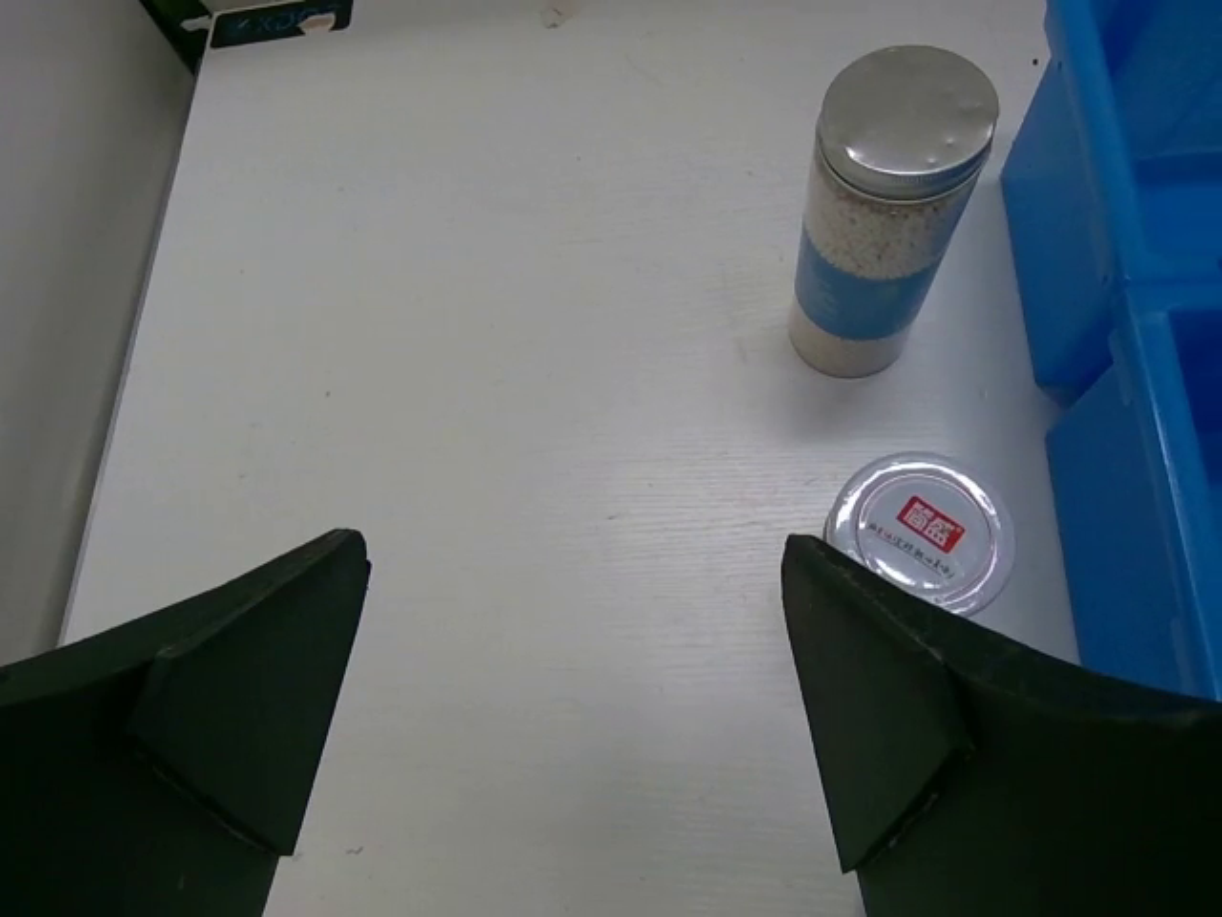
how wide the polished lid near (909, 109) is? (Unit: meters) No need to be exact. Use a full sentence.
The real width of the polished lid near (909, 109) is roughly 0.06 m.
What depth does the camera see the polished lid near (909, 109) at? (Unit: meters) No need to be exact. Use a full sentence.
The polished lid near (909, 109) is at a depth of 0.25 m.
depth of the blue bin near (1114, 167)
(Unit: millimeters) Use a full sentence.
The estimated depth of the blue bin near (1114, 167) from the camera is 273 mm.
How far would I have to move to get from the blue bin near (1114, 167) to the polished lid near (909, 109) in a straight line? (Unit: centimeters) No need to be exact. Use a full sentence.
The real-world distance between the blue bin near (1114, 167) and the polished lid near (909, 109) is approximately 9 cm.
